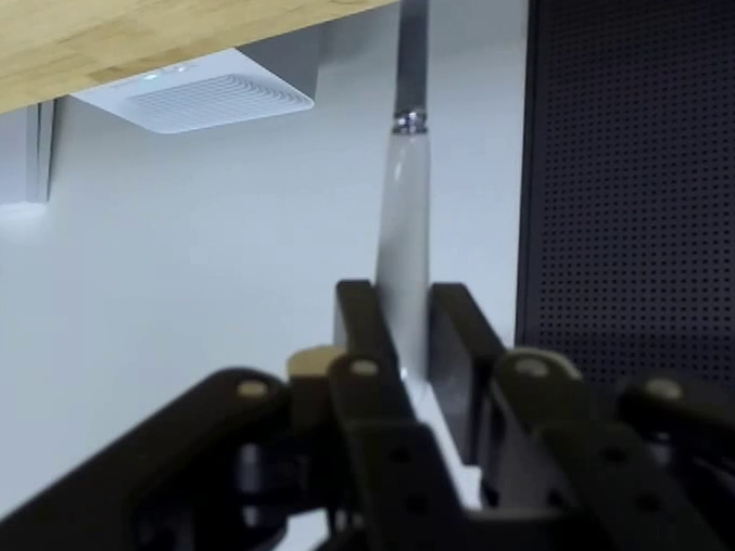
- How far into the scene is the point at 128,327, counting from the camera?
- 54.3 inches
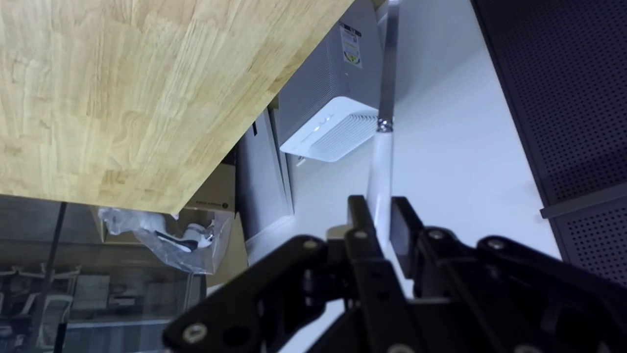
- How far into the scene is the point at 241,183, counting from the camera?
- 76.0 inches
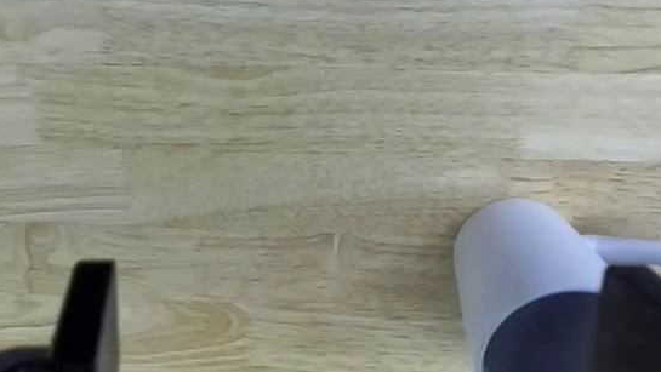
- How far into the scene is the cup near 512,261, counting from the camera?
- 18.1 inches
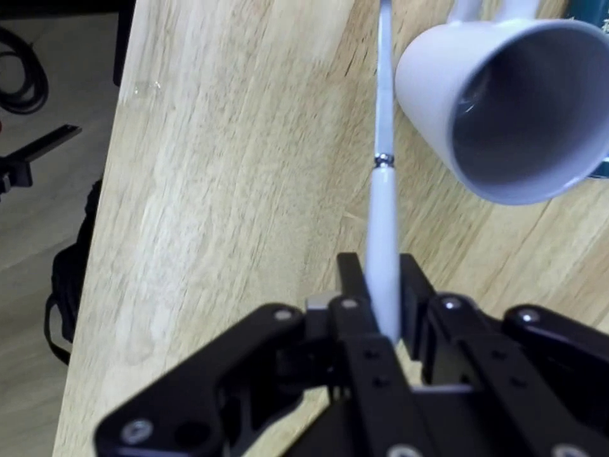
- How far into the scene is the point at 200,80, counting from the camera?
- 13.1 inches
